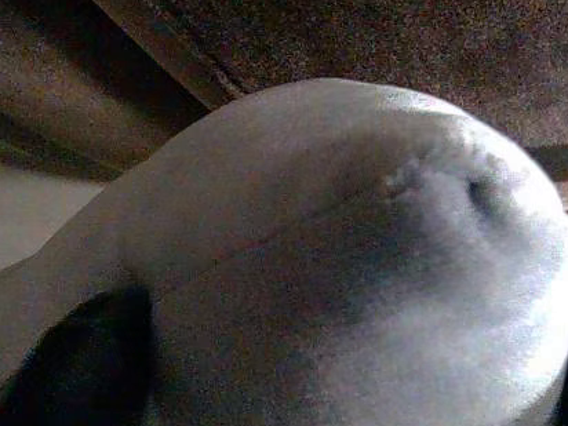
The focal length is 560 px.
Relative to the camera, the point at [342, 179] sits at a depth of 6.3 cm.
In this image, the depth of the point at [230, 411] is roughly 7.4 cm.
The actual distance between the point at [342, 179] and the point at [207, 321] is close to 2.9 cm.
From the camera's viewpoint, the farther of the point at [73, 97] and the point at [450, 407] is the point at [73, 97].
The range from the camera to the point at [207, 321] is 7.7 cm.
